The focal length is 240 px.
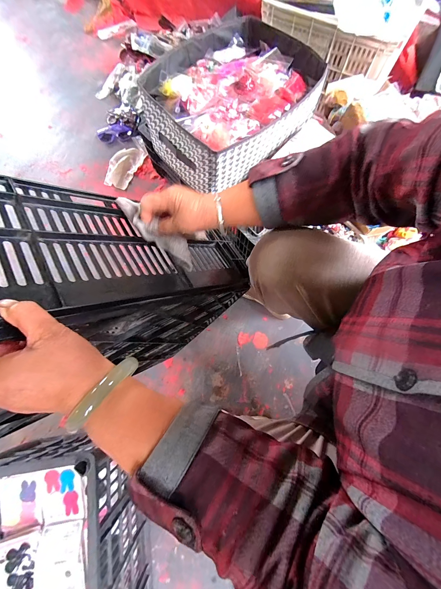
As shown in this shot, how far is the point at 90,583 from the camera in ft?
1.338

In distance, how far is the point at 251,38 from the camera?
0.660 m

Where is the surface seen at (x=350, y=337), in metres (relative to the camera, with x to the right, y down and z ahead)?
(0.128, 0.043, 0.235)

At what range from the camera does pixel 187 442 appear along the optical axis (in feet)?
0.642

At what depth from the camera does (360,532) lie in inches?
6.58

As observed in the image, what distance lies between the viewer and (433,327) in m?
0.170

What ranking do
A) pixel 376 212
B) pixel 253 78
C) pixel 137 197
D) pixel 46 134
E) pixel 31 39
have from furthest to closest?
pixel 31 39, pixel 46 134, pixel 137 197, pixel 253 78, pixel 376 212

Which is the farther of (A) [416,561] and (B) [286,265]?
(B) [286,265]

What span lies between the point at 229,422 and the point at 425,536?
142 millimetres

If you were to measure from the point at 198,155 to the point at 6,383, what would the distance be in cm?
56.9

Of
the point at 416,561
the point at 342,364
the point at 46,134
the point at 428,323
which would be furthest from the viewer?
the point at 46,134

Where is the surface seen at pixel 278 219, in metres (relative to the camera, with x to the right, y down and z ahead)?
(0.081, -0.103, 0.326)

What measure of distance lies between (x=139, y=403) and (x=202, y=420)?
0.189ft

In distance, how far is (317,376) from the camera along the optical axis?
34.0 centimetres

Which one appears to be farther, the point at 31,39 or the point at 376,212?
the point at 31,39

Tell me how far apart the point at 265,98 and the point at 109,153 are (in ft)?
2.389

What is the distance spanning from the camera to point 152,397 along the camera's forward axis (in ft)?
0.687

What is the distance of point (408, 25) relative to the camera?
870mm

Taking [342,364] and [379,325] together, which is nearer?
[379,325]

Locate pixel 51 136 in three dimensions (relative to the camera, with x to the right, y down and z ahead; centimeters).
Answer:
(-75.8, -70.8, 106.0)

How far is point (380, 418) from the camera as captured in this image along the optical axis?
0.624 feet

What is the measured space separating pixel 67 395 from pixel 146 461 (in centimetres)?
8.2

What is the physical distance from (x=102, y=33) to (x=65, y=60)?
24.5 centimetres
